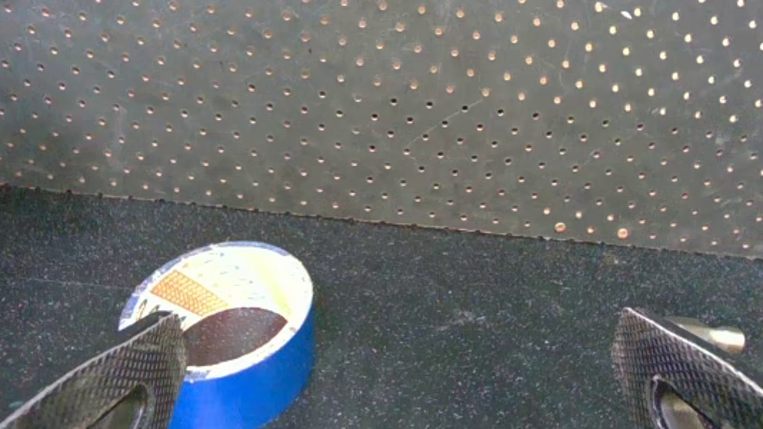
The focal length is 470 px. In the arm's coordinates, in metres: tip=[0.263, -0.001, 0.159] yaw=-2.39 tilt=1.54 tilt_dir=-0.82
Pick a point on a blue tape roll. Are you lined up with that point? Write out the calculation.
Blue tape roll: pixel (225, 329)
Going straight down, the gripper lands: below the picture
Gap right in the picture ≈ -0.093 m
Gap up in the picture ≈ 0.121 m
Picture right, in the arm's axes = (cos(yaw), sin(yaw)) = (cos(-2.39), sin(-2.39)) = (-0.731, -0.683)
Picture up, in the arm's axes = (-sin(yaw), cos(yaw)) = (0.683, -0.731)
Move = gap right × picture right + gap up × picture up = -0.093 × (-0.731, -0.683) + 0.121 × (0.683, -0.731) = (0.151, -0.025) m
Target = tip + move = (0.263, -0.001) + (0.151, -0.025) = (0.414, -0.026) m
Distance to move = √(0.151² + (-0.025)²) = 0.153 m
Lined up (within 0.02 m)? 0.153 ≥ 0.02, so no
